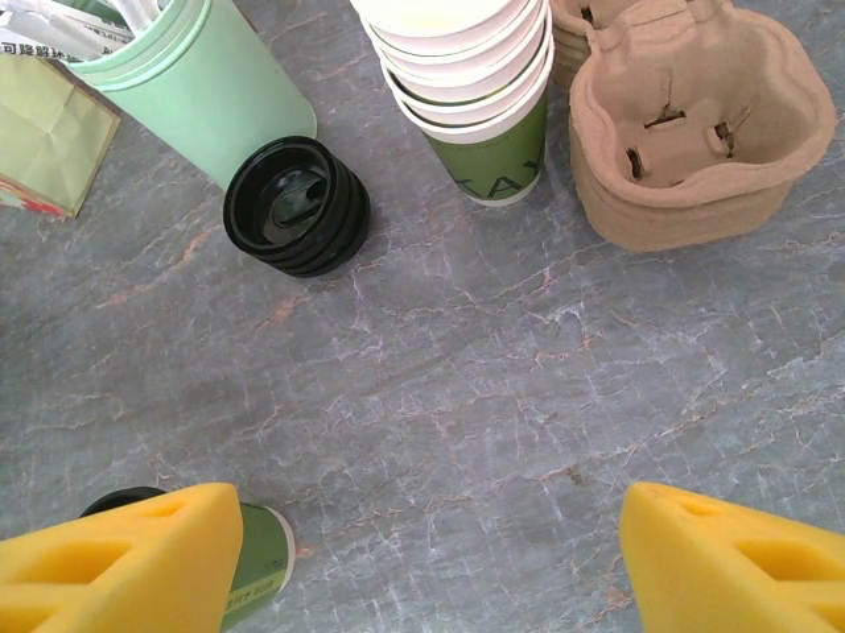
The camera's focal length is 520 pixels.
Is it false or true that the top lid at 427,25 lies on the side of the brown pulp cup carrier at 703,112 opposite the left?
false
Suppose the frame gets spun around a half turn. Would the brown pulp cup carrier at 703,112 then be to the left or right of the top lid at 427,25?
left
